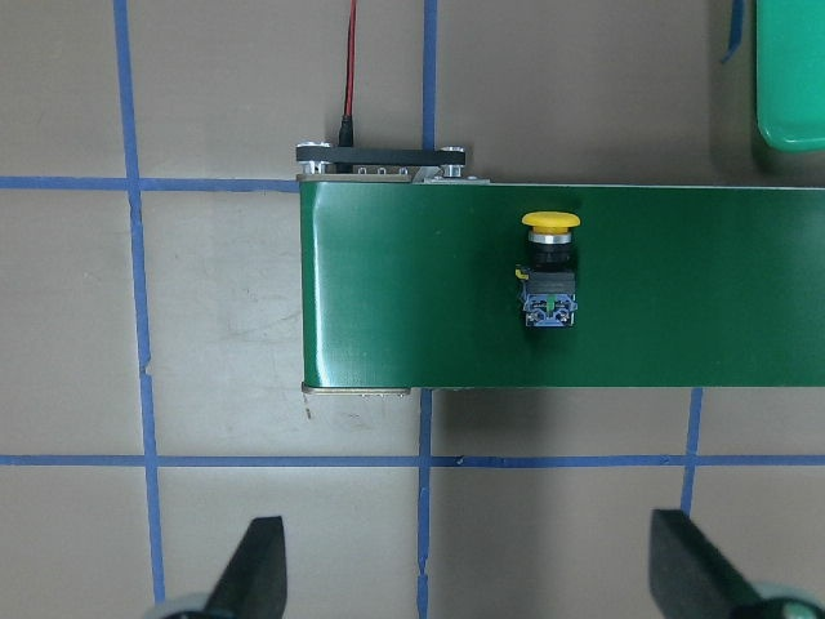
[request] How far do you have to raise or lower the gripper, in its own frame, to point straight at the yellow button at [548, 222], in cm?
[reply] Up by 9.0 centimetres
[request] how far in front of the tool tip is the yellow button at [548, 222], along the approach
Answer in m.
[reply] 0.271 metres
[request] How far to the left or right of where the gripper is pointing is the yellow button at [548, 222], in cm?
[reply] Right by 7.8 centimetres
